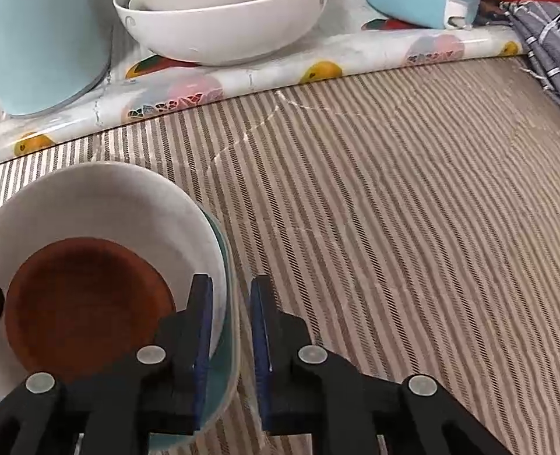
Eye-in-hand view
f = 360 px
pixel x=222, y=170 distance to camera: 240 mm
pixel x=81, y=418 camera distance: 62 mm
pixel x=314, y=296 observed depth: 201 mm
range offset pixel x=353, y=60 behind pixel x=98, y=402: 212 mm
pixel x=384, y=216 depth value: 227 mm
